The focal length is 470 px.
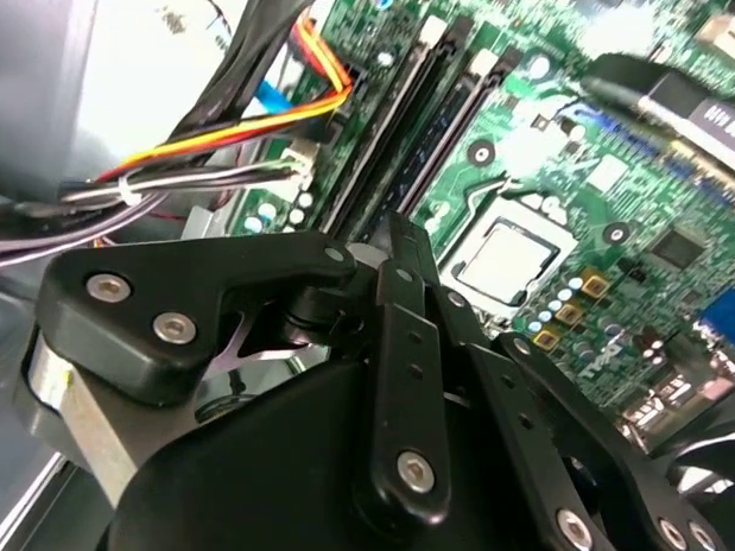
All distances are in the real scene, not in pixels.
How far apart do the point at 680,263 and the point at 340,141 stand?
0.167 meters

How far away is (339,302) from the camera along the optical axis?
11.6cm

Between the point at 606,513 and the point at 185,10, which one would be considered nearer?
the point at 606,513

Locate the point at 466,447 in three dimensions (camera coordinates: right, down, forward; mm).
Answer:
(18, 31, 84)

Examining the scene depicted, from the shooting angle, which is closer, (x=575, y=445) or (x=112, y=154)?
(x=575, y=445)

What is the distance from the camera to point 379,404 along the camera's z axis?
2.88 inches

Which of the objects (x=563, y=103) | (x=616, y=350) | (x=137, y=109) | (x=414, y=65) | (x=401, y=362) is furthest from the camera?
(x=616, y=350)

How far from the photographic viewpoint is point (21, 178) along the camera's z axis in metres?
0.231

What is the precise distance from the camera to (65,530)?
0.216 metres

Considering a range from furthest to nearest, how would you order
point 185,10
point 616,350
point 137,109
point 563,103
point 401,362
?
point 616,350 > point 137,109 > point 563,103 > point 185,10 > point 401,362

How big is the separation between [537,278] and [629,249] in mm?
45

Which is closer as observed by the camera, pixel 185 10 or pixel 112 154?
pixel 185 10

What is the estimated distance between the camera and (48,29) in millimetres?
197

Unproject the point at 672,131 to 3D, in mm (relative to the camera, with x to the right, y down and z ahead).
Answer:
(82, -39, 125)

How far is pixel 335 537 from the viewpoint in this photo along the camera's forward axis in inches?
2.31

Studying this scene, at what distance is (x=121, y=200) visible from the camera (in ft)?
0.505

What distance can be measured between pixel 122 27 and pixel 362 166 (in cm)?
11.8

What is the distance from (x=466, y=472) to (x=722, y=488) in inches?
6.76

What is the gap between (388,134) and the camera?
18.9cm

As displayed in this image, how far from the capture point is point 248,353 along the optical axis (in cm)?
10.6

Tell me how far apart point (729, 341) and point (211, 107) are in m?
0.244

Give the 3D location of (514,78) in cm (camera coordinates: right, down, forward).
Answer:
(5.8, -7.7, 18.3)

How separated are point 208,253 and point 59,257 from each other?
0.087 feet
